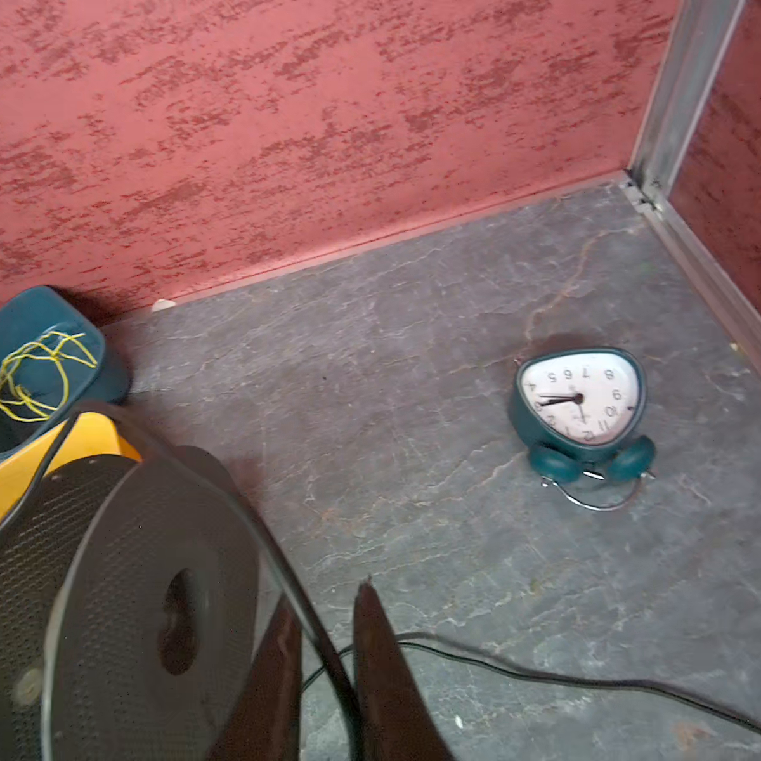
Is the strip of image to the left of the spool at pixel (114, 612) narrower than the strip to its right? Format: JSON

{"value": "yes"}

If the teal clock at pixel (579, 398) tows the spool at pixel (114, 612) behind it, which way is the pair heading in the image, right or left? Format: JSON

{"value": "right"}

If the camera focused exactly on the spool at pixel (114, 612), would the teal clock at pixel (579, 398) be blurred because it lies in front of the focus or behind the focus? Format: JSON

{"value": "behind the focus"}

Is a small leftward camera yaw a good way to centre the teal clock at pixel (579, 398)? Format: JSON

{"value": "no"}

